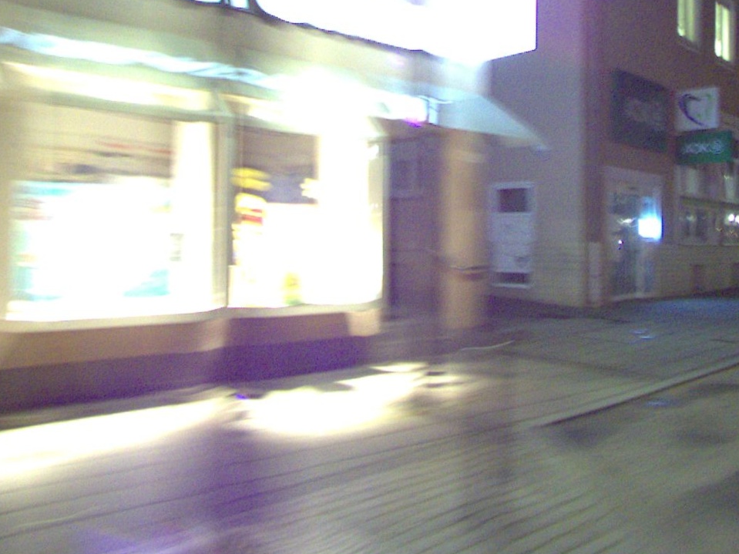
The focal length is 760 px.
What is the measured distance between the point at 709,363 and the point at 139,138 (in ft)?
26.1

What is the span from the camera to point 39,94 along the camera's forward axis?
18.8 feet

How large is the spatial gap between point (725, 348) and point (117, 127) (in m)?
8.60

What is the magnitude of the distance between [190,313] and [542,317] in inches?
298

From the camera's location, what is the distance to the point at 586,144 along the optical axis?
15004 millimetres

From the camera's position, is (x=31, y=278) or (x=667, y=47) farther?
(x=667, y=47)

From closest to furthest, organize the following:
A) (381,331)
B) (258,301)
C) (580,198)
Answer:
(258,301)
(381,331)
(580,198)

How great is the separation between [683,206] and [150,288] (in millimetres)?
15156

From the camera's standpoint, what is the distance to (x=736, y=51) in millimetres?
21632

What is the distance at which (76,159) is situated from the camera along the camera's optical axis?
9886mm

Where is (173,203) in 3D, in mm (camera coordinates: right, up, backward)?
(-1866, 672, -7137)

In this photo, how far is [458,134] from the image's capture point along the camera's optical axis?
31.7 ft

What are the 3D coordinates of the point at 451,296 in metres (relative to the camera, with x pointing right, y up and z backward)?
(1.02, -0.22, -9.81)

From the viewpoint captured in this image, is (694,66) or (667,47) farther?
(694,66)

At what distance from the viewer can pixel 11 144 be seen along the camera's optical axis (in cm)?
592

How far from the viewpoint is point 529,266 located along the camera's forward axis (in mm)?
15936

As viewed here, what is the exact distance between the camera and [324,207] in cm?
784

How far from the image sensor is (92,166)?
9.86m

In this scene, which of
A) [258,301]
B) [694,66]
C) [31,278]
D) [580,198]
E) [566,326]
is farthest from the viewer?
[694,66]

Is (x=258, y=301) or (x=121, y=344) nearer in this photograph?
(x=121, y=344)

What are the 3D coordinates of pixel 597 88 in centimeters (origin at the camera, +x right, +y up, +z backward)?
(443, 356, -1510)

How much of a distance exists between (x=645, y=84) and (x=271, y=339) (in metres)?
12.1

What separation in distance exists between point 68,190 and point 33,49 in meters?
3.99
